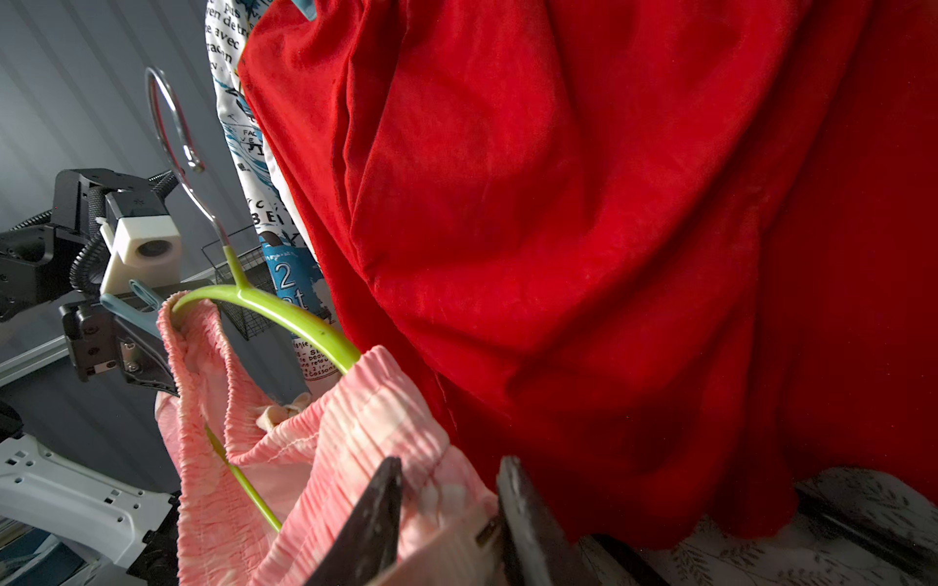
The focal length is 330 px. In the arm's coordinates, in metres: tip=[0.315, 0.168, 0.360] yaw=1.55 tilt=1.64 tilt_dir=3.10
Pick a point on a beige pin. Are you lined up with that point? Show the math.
Beige pin: at (446, 553)
Spot straight below the gripper: (456, 474)
Offset right in the picture: about 0.000 m
Offset up in the picture: about -0.024 m
Picture right, in the arm's axes = (cos(yaw), sin(yaw)) = (cos(1.55), sin(1.55)) = (0.021, 1.000)
Picture up, in the arm's axes = (-sin(yaw), cos(yaw)) = (-1.000, 0.021)
Move = offset right * picture right + offset up * picture up = 0.000 * (0.021, 1.000) + (-0.024) * (-1.000, 0.021) = (0.024, -0.001) m
Goal = tip + move = (0.315, 0.168) + (0.024, -0.001) = (0.339, 0.167) m
Distance to move = sqrt(0.024^2 + (-0.001)^2) = 0.024 m
Lined up (within 0.02 m)? 0.024 >= 0.02, so no
